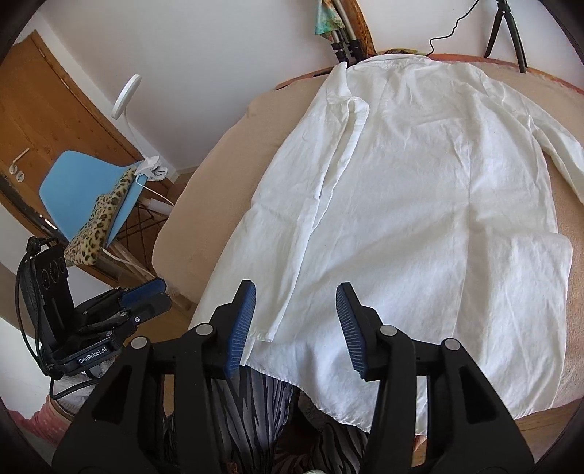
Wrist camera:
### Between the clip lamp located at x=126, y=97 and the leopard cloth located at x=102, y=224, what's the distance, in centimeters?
Around 37.0 centimeters, point to point.

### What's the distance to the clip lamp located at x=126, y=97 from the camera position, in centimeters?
The depth is 27.5 centimeters.

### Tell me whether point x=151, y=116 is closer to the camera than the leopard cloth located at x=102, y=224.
No.

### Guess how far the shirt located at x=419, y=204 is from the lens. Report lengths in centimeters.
Roughly 16.9 centimeters.

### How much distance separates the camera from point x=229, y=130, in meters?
Around 0.526 meters.

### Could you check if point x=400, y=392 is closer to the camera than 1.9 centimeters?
No.

